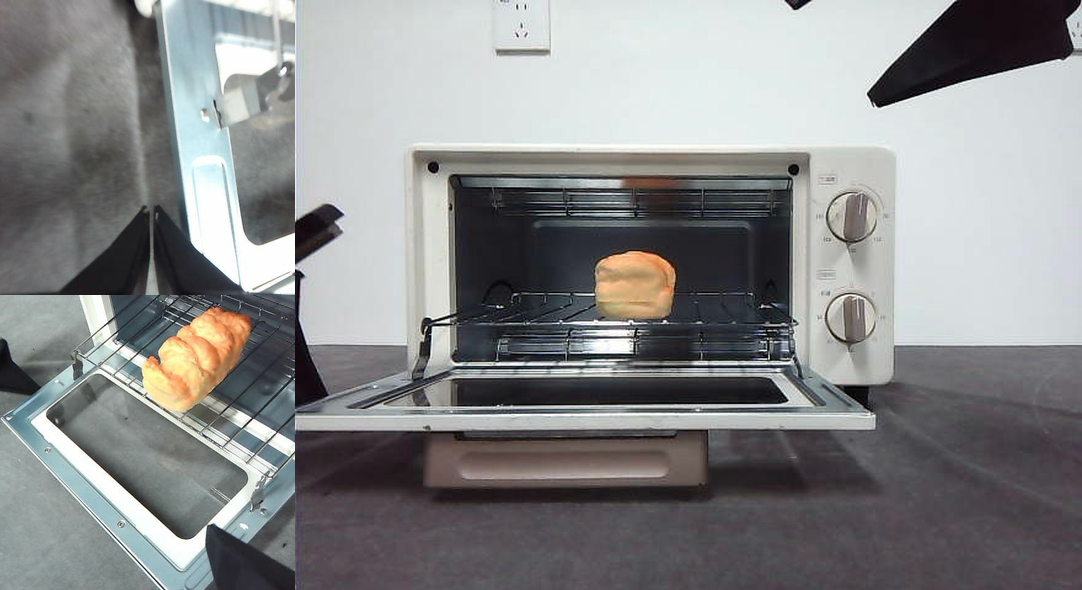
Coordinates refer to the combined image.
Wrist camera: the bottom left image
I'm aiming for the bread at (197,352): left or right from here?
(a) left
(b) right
b
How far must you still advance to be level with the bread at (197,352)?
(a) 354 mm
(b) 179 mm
b
